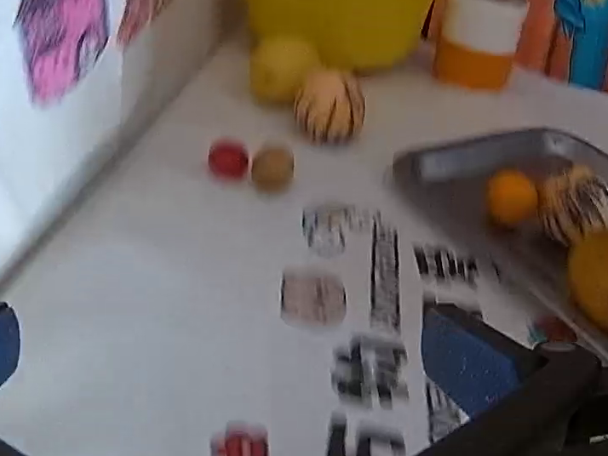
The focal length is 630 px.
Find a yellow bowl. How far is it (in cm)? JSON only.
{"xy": [335, 16], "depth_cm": 52.4}
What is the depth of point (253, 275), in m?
0.316
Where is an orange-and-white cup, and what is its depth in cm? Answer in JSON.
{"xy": [478, 42], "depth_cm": 55.2}
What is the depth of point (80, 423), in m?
0.219
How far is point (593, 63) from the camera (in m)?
0.878
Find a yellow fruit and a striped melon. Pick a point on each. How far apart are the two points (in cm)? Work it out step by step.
Yellow fruit: at (282, 69), depth ≈ 47.9 cm
Striped melon: at (328, 106), depth ≈ 43.6 cm
Gap in the image plane ≈ 4.2 cm
Depth gap = 47.9 − 43.6 = 4.3 cm
Total distance = √(gap in the image plane² + depth gap²) = √(4.2² + 4.3²) = 6.0 cm
